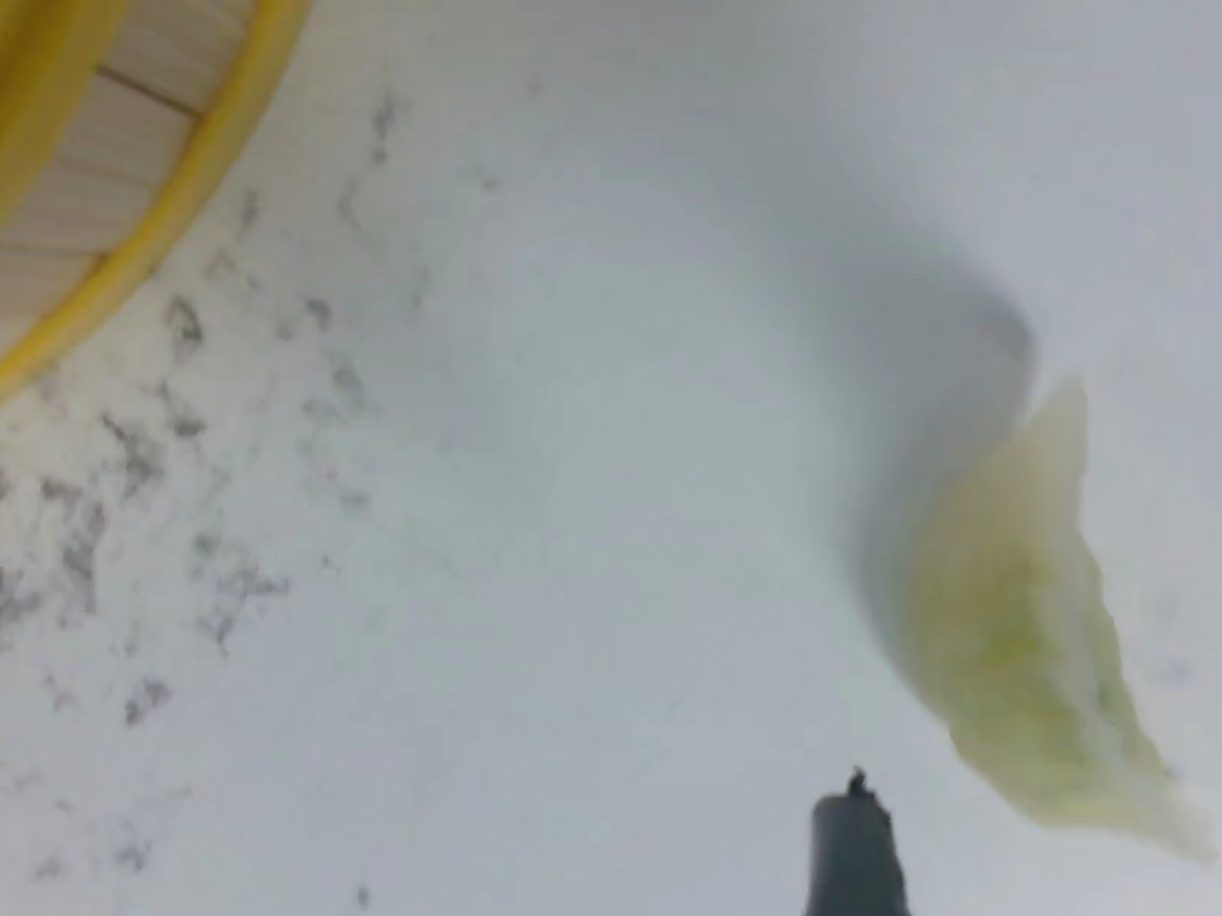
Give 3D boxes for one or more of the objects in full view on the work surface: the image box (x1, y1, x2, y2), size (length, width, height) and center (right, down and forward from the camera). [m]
1. pale green dumpling: [909, 381, 1214, 860], [0.064, 0.031, 0.019], [0.055, 0.027, 0.166] m

